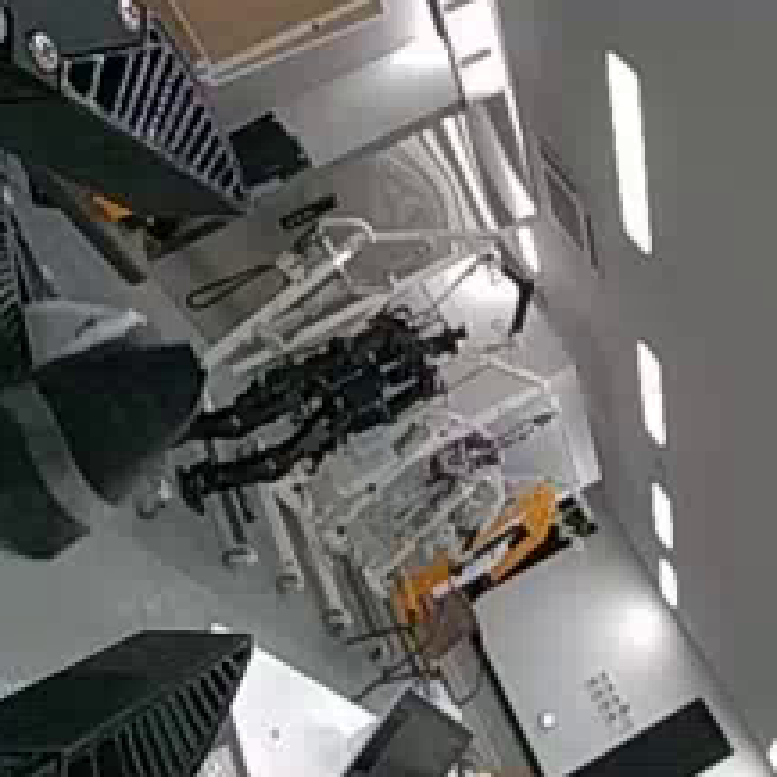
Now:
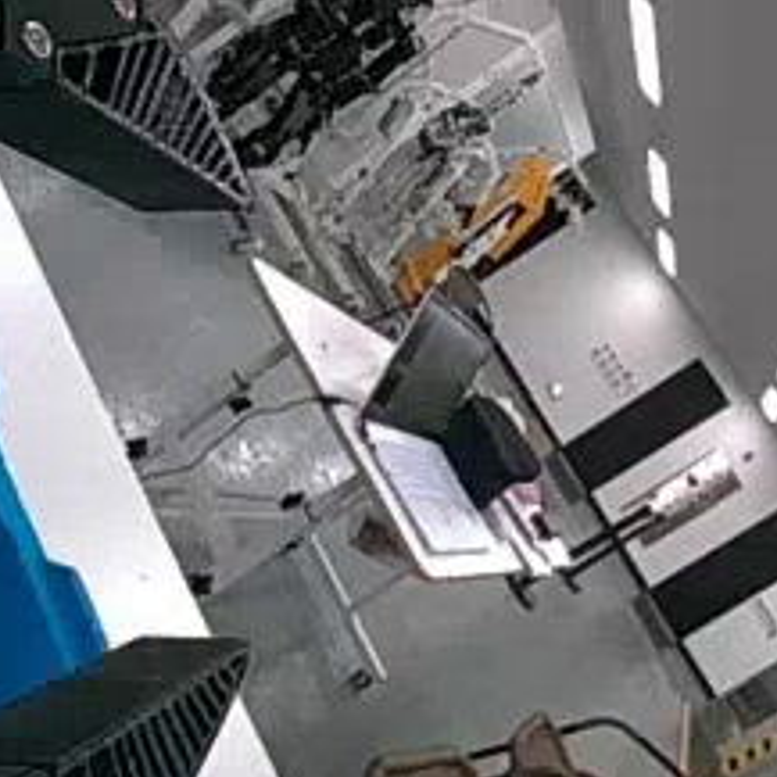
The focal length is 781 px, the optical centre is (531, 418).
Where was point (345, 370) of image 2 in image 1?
[295, 768]
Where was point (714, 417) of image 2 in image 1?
[717, 766]
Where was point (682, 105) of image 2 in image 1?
[685, 448]
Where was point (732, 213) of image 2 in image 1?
[735, 553]
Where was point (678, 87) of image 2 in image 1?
[682, 432]
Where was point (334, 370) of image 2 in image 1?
[281, 770]
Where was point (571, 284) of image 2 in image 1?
[569, 608]
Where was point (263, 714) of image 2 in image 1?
out of view
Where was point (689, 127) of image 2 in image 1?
[692, 468]
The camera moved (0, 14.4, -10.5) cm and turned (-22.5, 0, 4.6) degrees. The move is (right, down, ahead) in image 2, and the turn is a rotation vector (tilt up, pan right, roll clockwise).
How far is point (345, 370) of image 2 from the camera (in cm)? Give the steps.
In image 1: (295, 768)
Lens distortion: small
Without the rotation = (295, 768) rotated by (22.5, 0, -4.6) degrees = (331, 456)
Parallax in y = 456 − 370 = 86 px
Pixels from centre = 456 − 418 = 38 px
Depth = (focal length × move down − pixels from centre × move ahead) / parallax = (781 × 14.4 − 38 × (-10.5)) / 86 = (11246.4 − (-399)) / 86 = 11645.4 / 86 = 135.4 cm
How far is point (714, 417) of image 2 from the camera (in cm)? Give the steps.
In image 1: (717, 766)
Lens distortion: small
Without the rotation = (717, 766) rotated by (22.5, 0, -4.6) degrees = (715, 425)
Parallax in y = 425 − 417 = 8 px, too small to triangulate
Depth ≈ 947.2 cm
